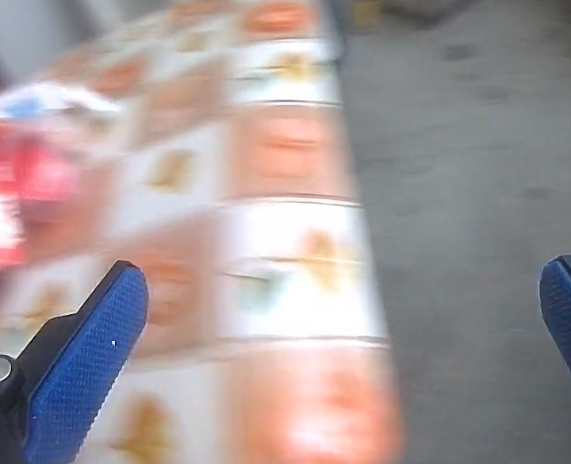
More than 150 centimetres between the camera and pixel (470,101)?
No.
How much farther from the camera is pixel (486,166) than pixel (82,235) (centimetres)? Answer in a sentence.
Compared with pixel (82,235), pixel (486,166) is farther from the lens by 47.3 centimetres.
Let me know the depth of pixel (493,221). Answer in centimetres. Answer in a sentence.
Relative to the camera, pixel (493,221) sits at a depth of 73.0 centimetres.
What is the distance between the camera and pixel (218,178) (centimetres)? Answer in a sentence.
From where the picture was taken, pixel (218,178) is about 30.3 centimetres away.
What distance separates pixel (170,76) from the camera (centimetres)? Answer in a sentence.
Pixel (170,76) lies at roughly 40.6 centimetres from the camera.
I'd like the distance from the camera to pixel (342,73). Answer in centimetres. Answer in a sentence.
The estimated depth of pixel (342,73) from the camera is 108.2 centimetres.
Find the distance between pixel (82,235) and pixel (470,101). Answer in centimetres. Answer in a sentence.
The distance of pixel (82,235) from pixel (470,101) is about 80.2 centimetres.
